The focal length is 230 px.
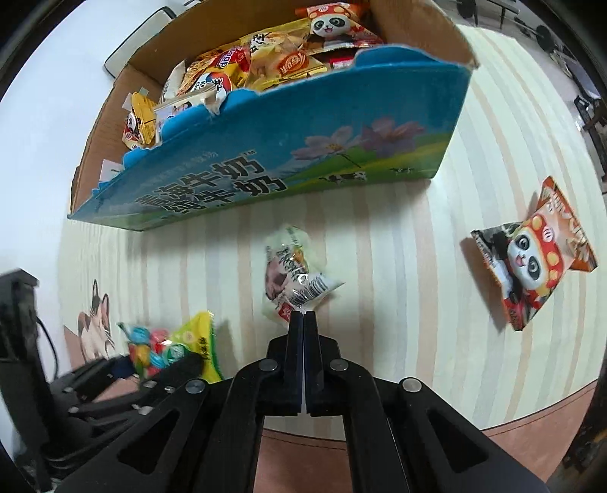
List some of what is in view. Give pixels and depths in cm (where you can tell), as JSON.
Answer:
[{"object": "pale crinkly snack packet", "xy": [292, 273]}, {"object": "striped desk", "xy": [398, 266], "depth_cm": 16.4}, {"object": "red panda packet", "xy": [531, 266]}, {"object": "blue cardboard box", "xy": [304, 152], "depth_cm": 12.1}]

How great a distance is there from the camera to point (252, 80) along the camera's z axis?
0.178 metres

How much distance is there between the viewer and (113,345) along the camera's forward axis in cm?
27.9

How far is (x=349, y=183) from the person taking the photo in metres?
0.173

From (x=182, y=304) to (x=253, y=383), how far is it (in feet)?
0.643

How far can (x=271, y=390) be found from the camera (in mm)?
68

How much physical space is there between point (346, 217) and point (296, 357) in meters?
0.122

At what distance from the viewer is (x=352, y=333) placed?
0.172 m

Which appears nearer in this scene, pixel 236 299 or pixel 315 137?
pixel 315 137

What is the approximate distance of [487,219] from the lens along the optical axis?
0.143 metres

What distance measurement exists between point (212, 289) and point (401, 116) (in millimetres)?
207

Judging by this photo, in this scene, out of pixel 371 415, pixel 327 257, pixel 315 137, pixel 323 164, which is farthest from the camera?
pixel 327 257

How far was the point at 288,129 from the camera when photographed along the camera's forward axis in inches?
3.84

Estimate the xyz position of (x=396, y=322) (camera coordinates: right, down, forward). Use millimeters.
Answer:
(69, 51, 163)

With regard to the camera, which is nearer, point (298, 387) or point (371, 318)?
point (298, 387)

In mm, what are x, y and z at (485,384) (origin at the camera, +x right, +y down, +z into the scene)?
(152, 109, 130)

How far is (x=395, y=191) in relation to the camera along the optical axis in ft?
0.549

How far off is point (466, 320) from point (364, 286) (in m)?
0.088
